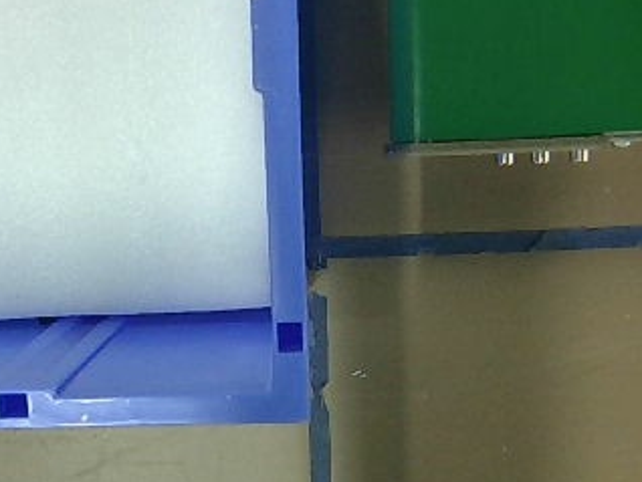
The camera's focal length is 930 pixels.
1. What's the distance to pixel (150, 43) from the camera position? (Unit: centimeters)
40.1 centimetres.
2. What's the distance to pixel (93, 47) from the camera position? (Unit: centimeters)
40.1 centimetres.
3. What's the distance to pixel (521, 474) from the camera position? (Unit: centimeters)
45.6 centimetres.
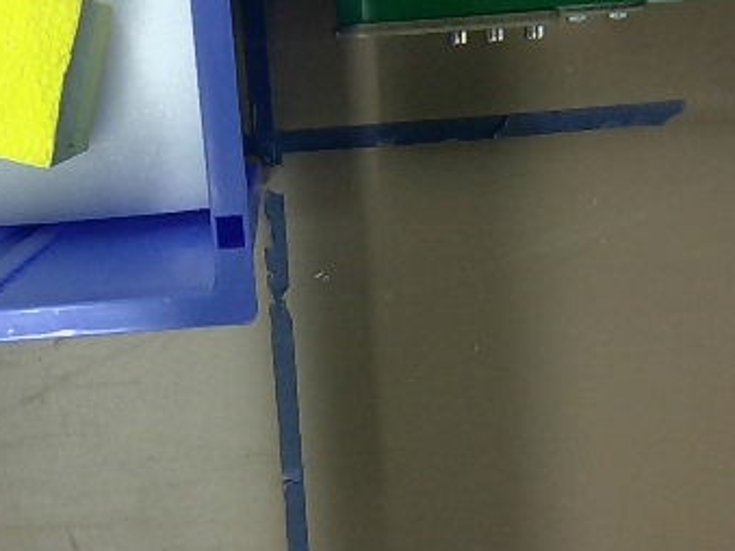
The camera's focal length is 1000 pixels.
4. What's the distance to pixel (527, 24) from the camera position? (Unit: centimeters)
36.6 centimetres.
5. What's the distance to pixel (46, 176) from the camera position? (Unit: centimeters)
40.0 centimetres.
6. What's the distance to pixel (501, 135) from the camera position? (Unit: centimeters)
44.4 centimetres.
